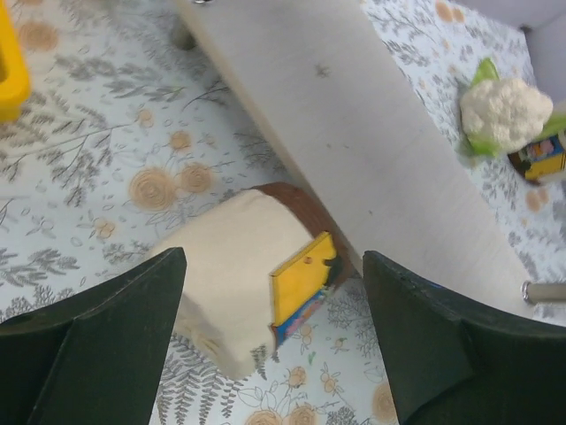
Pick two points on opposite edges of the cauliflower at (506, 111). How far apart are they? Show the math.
True span ~ 10.5 cm
Opposite edges: (504, 79), (509, 152)
Span in pixels = sqrt((509 - 504)**2 + (152 - 79)**2) = 73 px
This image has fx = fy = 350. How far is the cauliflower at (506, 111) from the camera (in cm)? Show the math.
Distance = focal length * true span / span in pixels = 350 * 10.5 / 73 = 50.3 cm
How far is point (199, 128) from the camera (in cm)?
33.9
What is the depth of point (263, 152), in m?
0.365
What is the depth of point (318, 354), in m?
0.346
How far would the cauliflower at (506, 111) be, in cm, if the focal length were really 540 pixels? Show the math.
Distance = focal length * true span / span in pixels = 540 * 10.5 / 73 = 77.7 cm
